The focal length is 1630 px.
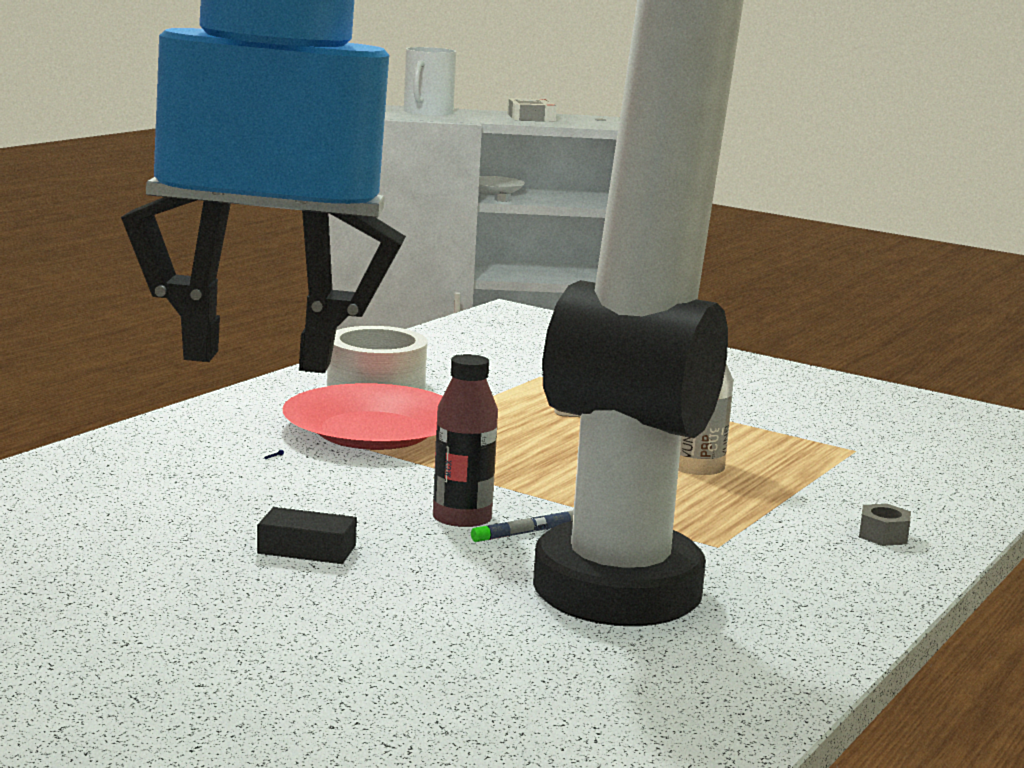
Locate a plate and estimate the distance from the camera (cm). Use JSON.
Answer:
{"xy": [366, 414], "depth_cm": 153.7}

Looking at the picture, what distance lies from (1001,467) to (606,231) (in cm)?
57.7

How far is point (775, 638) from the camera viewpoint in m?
1.133

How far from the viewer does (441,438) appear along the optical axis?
1.283 meters

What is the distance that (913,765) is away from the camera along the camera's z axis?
2250 millimetres

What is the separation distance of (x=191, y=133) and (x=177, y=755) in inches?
16.89

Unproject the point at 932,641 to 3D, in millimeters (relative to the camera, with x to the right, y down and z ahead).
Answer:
(302, 185, 1175)

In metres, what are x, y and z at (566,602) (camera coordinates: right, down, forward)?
(0.038, 0.153, 1.143)

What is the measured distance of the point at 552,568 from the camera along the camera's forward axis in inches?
45.22

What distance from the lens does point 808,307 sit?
473.8cm

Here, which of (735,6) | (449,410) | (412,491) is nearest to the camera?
(735,6)

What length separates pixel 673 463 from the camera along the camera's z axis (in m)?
1.143

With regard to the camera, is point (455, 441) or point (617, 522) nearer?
point (617, 522)

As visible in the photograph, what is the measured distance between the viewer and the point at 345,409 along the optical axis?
5.055 ft

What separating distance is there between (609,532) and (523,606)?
0.271 ft

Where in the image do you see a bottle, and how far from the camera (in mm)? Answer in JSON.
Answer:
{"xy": [465, 445], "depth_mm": 1274}

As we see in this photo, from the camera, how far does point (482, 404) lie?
1.272 metres

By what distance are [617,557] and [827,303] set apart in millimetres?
3766

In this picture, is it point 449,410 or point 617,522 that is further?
point 449,410
